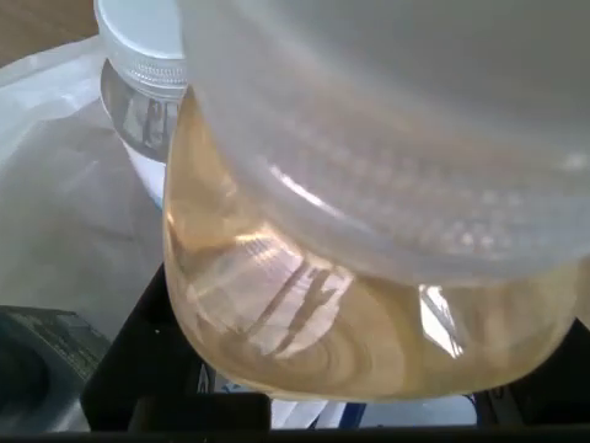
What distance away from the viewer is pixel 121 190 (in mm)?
276

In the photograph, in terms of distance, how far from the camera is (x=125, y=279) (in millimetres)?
267

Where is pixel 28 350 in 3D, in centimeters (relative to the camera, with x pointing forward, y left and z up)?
(17.4, 11.6, -5.6)

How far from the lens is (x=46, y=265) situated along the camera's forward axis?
0.258m

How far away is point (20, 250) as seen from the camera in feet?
0.833

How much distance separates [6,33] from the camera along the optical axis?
244 millimetres

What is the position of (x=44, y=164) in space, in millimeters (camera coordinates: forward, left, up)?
(261, 164, 38)

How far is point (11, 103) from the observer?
0.237 m

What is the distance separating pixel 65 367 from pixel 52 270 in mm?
104

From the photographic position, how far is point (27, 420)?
0.565 feet

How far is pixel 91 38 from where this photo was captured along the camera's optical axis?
0.834ft

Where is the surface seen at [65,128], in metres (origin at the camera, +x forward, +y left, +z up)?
(0.263, 0.151, 0.062)

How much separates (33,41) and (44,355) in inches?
7.54

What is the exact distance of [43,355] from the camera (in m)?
0.177

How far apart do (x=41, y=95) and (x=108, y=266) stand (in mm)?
114

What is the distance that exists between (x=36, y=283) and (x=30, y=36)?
155mm

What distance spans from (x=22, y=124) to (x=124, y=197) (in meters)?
0.073
